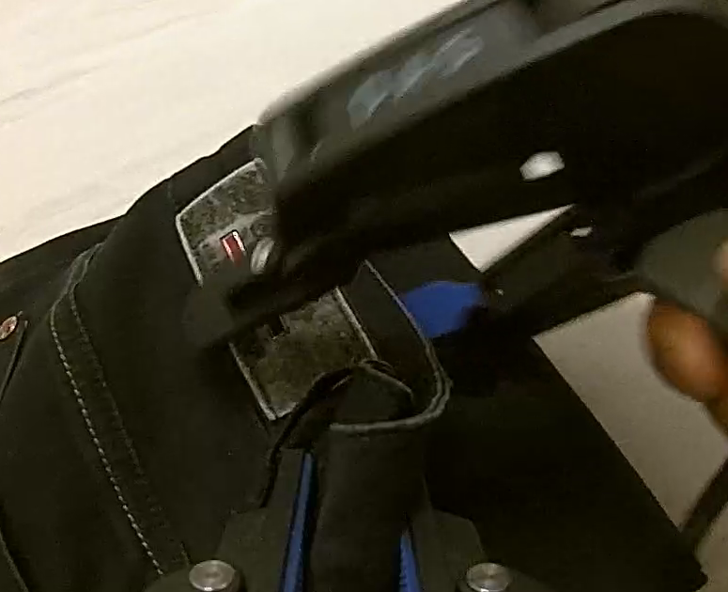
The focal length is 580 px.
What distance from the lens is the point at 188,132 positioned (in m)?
0.343

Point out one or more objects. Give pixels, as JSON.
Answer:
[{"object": "black denim pants", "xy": [85, 417]}]

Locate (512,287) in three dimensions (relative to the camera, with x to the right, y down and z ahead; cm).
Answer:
(3.6, -0.2, 13.8)

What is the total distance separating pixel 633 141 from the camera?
84mm

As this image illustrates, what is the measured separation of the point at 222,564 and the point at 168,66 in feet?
1.370

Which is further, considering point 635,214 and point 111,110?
point 111,110

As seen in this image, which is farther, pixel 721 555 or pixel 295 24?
pixel 295 24

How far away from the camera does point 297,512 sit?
3.86 inches

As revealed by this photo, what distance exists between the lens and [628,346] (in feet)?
0.661

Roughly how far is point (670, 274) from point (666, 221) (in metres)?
0.010

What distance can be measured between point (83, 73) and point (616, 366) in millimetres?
451

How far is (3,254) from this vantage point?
0.286m

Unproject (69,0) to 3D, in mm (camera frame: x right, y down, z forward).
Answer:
(-361, -369, 589)

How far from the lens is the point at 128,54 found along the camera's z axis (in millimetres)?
437

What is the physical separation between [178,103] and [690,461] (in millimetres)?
360

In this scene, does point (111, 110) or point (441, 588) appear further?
point (111, 110)

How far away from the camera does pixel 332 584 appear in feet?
0.318

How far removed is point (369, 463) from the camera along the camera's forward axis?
0.094 m
